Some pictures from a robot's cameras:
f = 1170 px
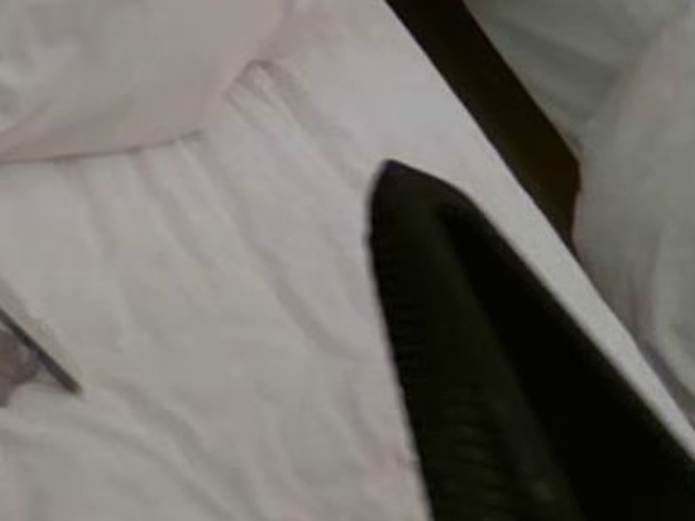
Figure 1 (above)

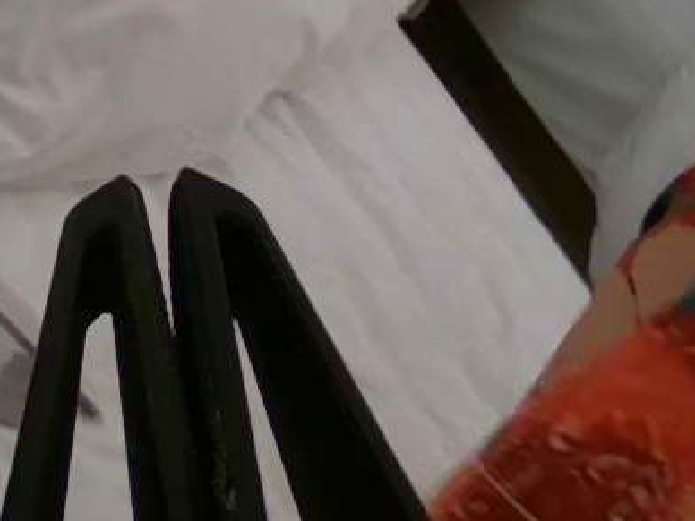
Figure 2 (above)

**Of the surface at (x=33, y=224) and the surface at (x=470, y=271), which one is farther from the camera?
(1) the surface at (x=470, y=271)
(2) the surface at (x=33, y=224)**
1

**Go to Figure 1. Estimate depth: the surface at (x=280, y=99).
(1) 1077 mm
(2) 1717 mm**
1

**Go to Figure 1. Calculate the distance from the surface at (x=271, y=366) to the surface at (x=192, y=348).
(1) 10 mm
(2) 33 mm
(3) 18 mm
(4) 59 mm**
4

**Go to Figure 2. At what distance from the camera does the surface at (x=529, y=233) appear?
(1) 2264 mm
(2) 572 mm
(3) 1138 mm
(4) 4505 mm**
3

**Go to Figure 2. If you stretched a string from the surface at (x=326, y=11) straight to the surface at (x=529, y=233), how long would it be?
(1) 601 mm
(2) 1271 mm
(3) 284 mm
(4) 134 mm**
3

